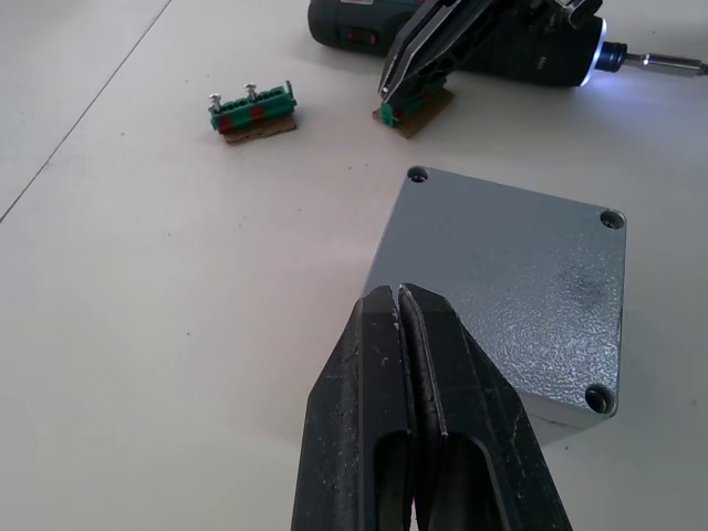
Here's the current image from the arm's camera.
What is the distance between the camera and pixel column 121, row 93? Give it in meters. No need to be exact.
Somewhere near 0.27 m.
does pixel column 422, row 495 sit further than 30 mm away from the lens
Yes.
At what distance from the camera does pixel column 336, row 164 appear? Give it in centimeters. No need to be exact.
Maybe 23 cm.
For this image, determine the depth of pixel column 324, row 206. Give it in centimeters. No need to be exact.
Roughly 22 cm from the viewpoint.
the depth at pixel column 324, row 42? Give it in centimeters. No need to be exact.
About 27 cm from the camera.
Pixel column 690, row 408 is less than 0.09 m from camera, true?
No.
